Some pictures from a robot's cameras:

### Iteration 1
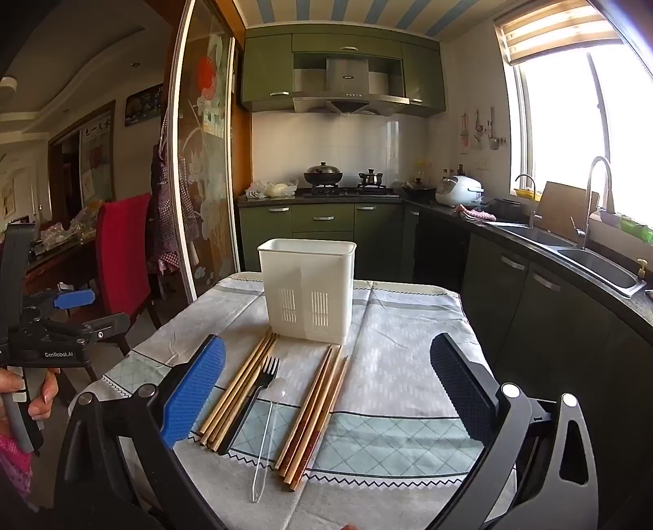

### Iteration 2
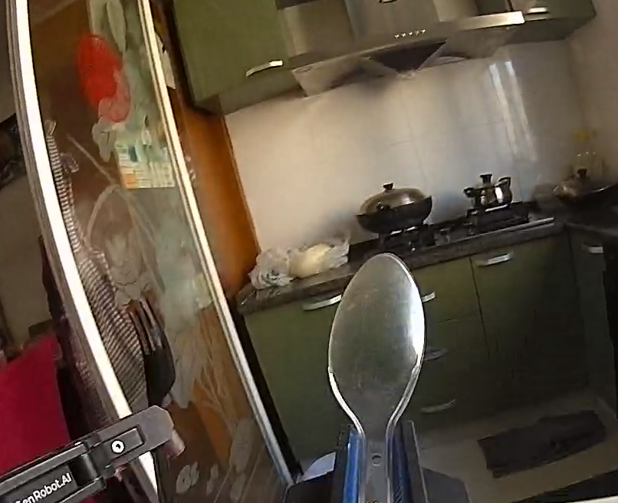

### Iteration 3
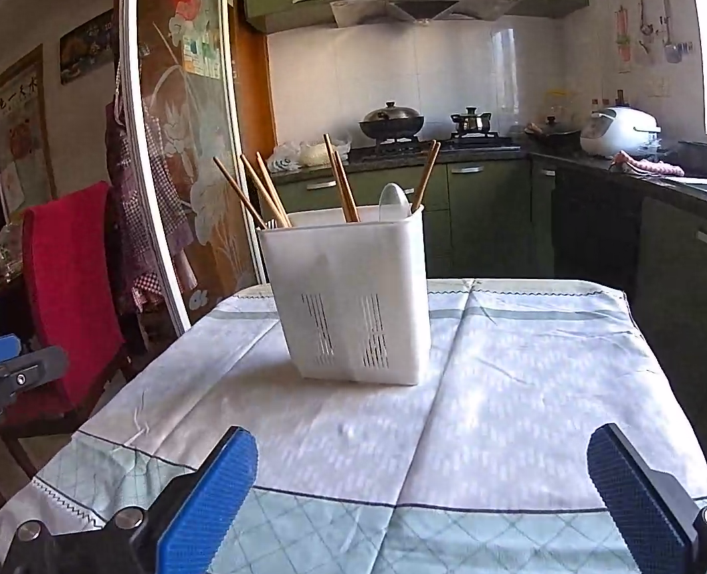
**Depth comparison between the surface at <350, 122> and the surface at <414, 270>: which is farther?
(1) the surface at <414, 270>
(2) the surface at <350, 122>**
2

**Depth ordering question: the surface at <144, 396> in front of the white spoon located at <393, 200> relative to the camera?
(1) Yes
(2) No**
2

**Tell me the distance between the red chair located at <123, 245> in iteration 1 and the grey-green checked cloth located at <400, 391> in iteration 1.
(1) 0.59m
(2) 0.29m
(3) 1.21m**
3

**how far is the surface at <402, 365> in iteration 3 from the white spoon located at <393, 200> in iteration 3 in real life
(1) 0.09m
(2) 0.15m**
2

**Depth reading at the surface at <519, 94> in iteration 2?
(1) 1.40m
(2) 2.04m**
2

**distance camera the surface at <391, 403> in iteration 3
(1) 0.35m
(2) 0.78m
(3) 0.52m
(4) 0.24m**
1

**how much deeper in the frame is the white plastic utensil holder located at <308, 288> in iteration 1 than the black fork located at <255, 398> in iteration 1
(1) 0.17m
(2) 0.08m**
2

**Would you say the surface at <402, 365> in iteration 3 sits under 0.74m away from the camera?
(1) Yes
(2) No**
1

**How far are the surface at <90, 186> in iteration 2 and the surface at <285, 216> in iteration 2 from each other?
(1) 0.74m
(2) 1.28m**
2

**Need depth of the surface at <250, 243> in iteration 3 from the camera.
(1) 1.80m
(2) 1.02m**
1

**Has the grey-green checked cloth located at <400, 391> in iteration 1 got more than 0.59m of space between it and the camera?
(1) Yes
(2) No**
2

